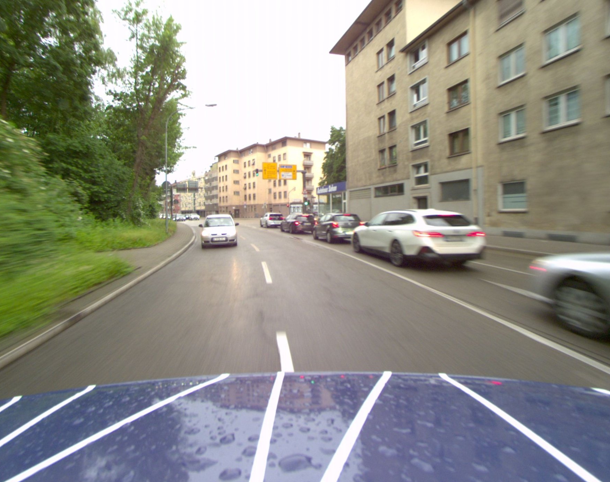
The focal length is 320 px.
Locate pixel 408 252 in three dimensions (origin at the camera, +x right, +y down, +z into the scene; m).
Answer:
(2.47, 0.26, 7.90)

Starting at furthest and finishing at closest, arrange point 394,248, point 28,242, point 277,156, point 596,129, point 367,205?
point 277,156, point 367,205, point 596,129, point 394,248, point 28,242

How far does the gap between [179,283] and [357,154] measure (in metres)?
25.7

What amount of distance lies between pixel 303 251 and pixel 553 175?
36.4 feet

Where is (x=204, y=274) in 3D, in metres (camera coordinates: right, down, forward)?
(-2.84, 0.92, 8.77)

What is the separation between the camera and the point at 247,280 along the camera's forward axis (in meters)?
7.76

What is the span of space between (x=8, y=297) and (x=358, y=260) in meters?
8.49

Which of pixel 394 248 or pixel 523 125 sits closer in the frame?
pixel 394 248

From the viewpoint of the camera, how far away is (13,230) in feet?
18.4

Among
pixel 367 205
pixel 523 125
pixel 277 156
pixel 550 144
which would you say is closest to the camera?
pixel 550 144

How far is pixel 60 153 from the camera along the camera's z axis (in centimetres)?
1755

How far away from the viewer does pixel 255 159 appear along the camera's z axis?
7607cm

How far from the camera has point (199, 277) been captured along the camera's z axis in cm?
833

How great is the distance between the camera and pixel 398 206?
973 inches

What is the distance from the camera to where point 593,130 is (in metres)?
12.5

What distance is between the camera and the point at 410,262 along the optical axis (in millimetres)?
7887

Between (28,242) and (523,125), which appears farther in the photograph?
(523,125)

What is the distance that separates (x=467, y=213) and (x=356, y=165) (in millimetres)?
13943

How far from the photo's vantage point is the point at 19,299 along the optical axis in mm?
4249

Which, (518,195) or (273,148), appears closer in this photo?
(518,195)

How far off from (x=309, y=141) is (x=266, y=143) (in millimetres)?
10504

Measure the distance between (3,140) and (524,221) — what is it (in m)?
21.1

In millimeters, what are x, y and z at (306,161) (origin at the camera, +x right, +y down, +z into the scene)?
(133, -18128, 71040)
